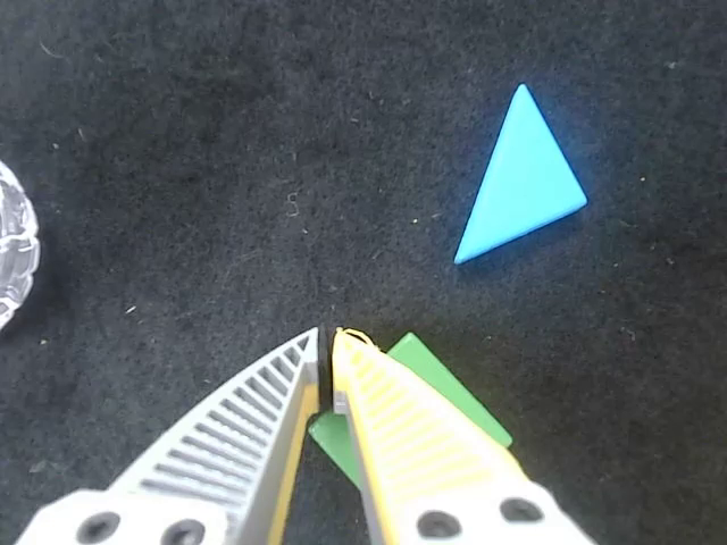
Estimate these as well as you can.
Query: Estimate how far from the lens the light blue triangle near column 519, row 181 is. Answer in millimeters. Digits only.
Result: 124
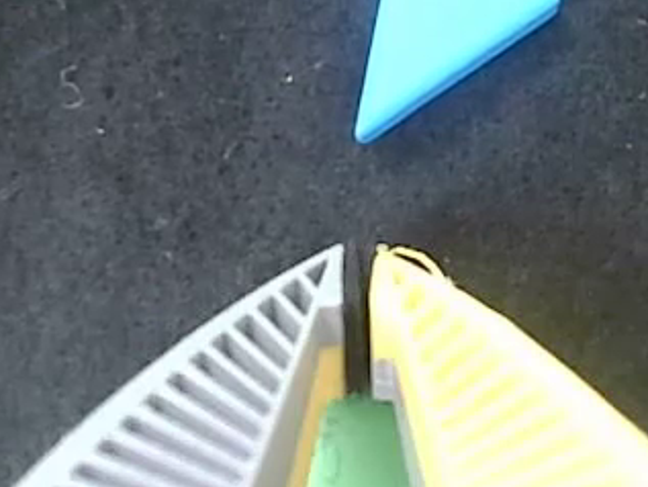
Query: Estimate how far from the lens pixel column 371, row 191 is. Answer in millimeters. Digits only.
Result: 134
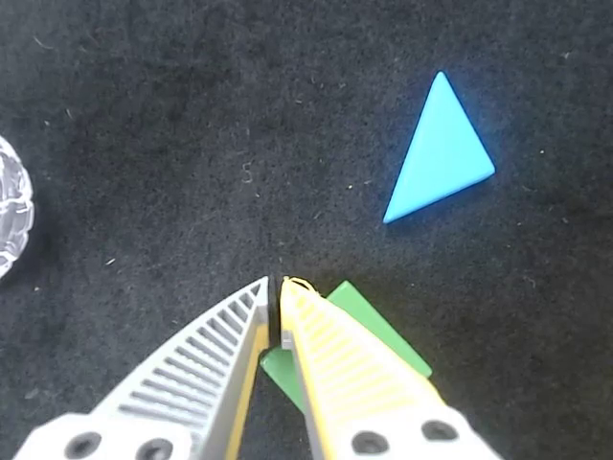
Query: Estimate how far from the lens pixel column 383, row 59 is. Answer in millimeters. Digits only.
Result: 135
